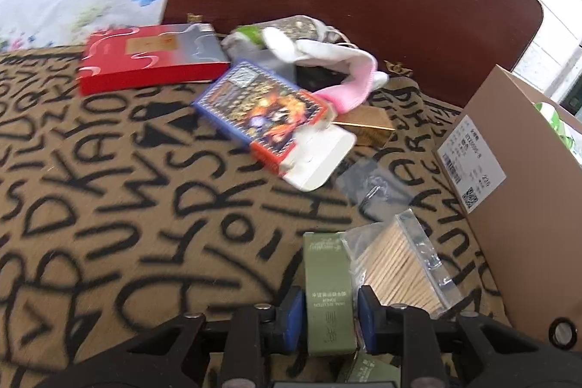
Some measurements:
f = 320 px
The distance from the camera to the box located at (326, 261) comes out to 6 inches.
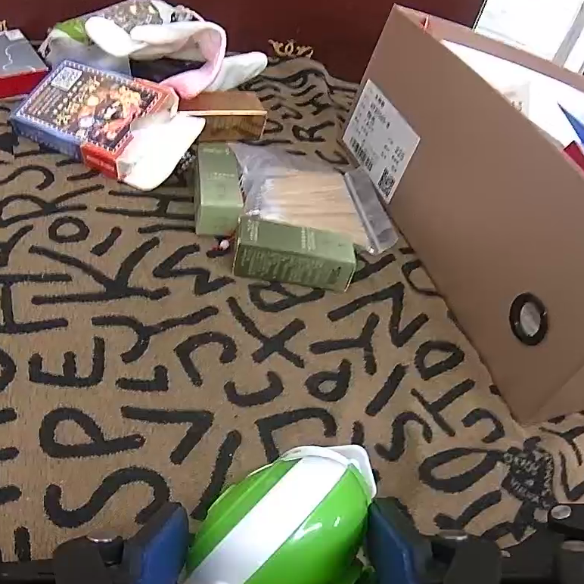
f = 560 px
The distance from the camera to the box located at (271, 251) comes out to 11 inches.
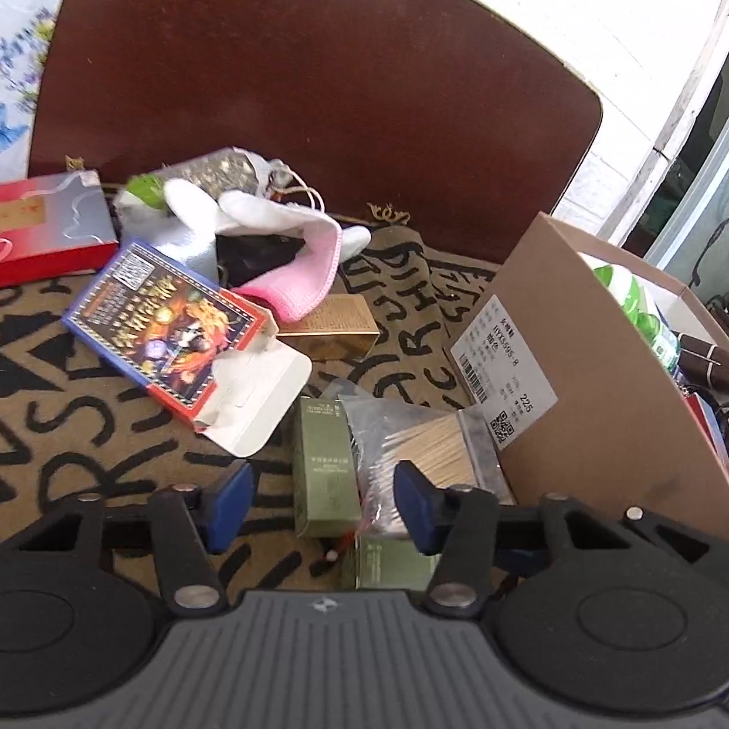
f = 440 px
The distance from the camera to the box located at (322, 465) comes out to 7 inches.
